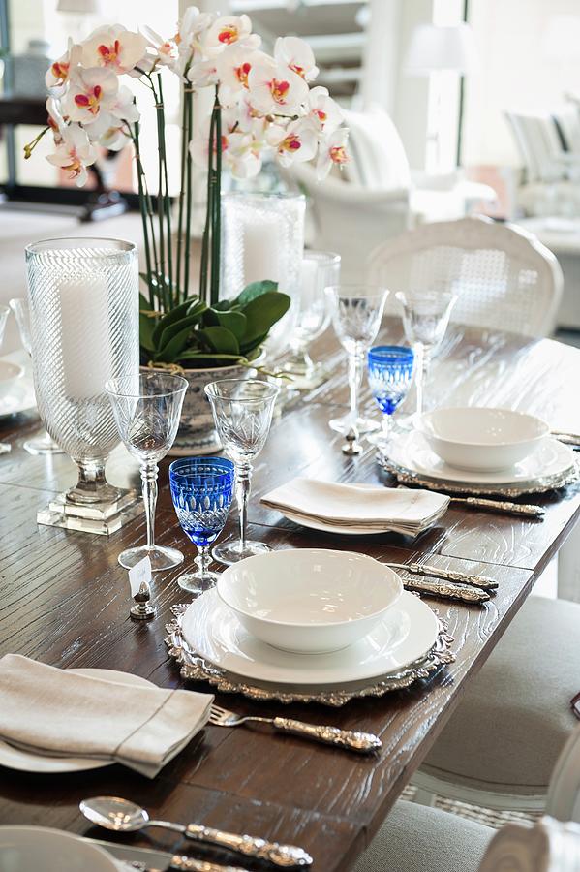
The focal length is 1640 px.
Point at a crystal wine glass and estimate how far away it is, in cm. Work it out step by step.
Location: (149, 445)
Edge pixels: (145, 373), (153, 569)
Apparent size = √((153 - 145)² + (569 - 373)²) = 196 px
Real size ≈ 23.5 cm
Depth = focal length × real size / apparent size = 1640 × 23.5 / 196 = 196.6 cm
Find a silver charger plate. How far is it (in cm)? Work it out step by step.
Location: (298, 694)
Edge pixels: (170, 656), (452, 662)
Apparent size = √((452 - 170)² + (662 - 656)²) = 282 px
Real size ≈ 29.0 cm
Depth = focal length × real size / apparent size = 1640 × 29.0 / 282 = 168.7 cm
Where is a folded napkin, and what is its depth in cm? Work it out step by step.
Location: (358, 505)
Edge pixels: (263, 497), (443, 511)
Apparent size = √((443 - 263)² + (511 - 497)²) = 181 px
Real size ≈ 23.1 cm
Depth = focal length × real size / apparent size = 1640 × 23.1 / 181 = 209.3 cm
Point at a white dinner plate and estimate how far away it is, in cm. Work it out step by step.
Location: (310, 669)
Edge pixels: (186, 640), (430, 646)
Apparent size = √((430 - 186)² + (646 - 640)²) = 244 px
Real size ≈ 25.7 cm
Depth = focal length × real size / apparent size = 1640 × 25.7 / 244 = 172.7 cm
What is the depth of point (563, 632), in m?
2.48
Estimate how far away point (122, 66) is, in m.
2.15
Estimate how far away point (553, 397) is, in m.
2.69
